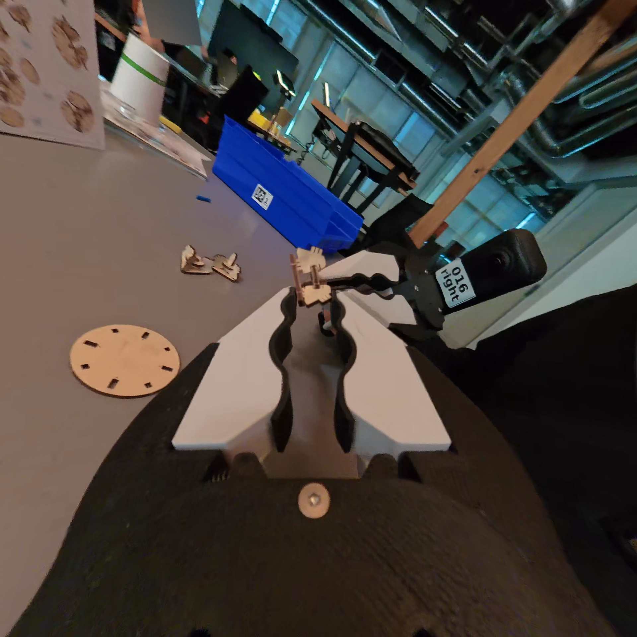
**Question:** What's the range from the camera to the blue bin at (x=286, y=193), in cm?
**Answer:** 48.7

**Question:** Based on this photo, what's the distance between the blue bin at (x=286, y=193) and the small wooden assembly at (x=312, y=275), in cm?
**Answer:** 40.6

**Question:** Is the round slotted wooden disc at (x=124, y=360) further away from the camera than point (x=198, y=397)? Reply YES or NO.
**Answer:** YES

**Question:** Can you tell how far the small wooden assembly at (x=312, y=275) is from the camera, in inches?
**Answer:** 5.6

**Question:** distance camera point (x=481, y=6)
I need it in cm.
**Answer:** 303.4

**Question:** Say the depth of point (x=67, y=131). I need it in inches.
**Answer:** 11.4

